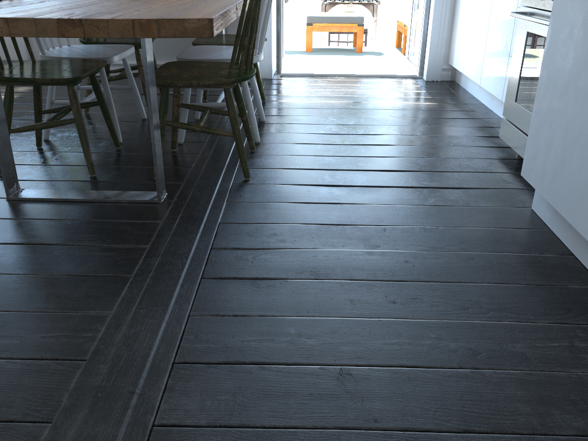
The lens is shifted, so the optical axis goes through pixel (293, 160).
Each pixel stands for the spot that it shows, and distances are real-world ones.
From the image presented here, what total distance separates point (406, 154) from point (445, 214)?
64 centimetres

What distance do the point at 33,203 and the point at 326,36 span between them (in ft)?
35.4

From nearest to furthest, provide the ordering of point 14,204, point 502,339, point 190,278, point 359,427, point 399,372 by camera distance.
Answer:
point 359,427 < point 399,372 < point 502,339 < point 190,278 < point 14,204

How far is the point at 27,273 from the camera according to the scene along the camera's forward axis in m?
1.54

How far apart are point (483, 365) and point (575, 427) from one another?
215 mm

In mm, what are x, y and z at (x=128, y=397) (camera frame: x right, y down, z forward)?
(-359, 515, 1097)

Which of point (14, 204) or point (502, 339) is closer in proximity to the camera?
point (502, 339)

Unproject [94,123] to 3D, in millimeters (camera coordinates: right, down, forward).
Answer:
(-1162, -213, 2946)

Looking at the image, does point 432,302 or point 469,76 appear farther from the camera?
point 469,76

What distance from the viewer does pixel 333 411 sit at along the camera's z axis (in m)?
1.07

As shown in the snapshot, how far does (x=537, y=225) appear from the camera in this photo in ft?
6.08

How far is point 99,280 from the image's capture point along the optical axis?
1.51m

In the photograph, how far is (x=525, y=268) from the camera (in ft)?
5.19

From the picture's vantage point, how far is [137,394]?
1.11 metres

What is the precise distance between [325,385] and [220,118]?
2131 mm

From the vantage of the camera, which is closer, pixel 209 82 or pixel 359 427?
pixel 359 427

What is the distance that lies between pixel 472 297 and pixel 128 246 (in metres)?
1.10

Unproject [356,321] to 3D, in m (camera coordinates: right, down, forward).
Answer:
(0.17, 0.43, 1.34)

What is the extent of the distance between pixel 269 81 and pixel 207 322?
9.54ft

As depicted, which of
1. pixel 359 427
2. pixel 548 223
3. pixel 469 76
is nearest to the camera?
pixel 359 427

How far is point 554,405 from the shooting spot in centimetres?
109

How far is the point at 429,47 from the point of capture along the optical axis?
13.1 feet

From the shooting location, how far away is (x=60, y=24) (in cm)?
165
